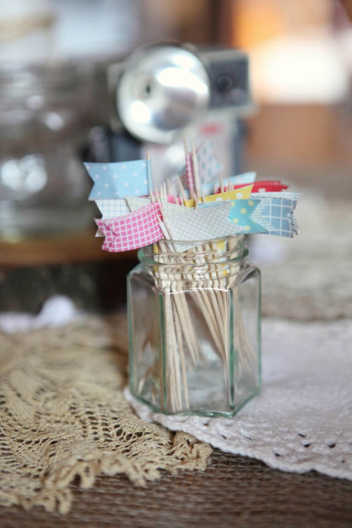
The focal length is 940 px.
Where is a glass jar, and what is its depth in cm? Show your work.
Pixel: (194, 326)
Opposite edges: (194, 414), (195, 241)
Size in the image = sqrt((195 - 194)^2 + (414 - 241)^2) = 173 px
Actual size: about 5.8 cm
Depth = focal length * actual size / size in the image = 940 * 5.8 / 173 = 31.5 cm
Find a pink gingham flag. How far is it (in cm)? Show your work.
Pixel: (132, 229)
Opposite edges: (104, 240), (161, 218)
Size in the image = sqrt((161 - 104)^2 + (240 - 218)^2) = 61 px
Actual size: about 1.9 cm
Depth = focal length * actual size / size in the image = 940 * 1.9 / 61 = 29.3 cm
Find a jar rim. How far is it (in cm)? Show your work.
Pixel: (195, 244)
Opposite edges: (137, 255), (247, 248)
Size in the image = sqrt((247 - 137)^2 + (255 - 248)^2) = 110 px
Actual size: about 3.7 cm
Depth = focal length * actual size / size in the image = 940 * 3.7 / 110 = 31.6 cm
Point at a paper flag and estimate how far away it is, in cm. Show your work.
Pixel: (201, 223)
Opposite edges: (166, 226), (234, 223)
Size in the image = sqrt((234 - 166)^2 + (226 - 223)^2) = 68 px
Actual size: about 2.2 cm
Depth = focal length * actual size / size in the image = 940 * 2.2 / 68 = 30.4 cm
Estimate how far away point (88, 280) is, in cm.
41.8
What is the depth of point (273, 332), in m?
0.387
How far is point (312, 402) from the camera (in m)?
0.326
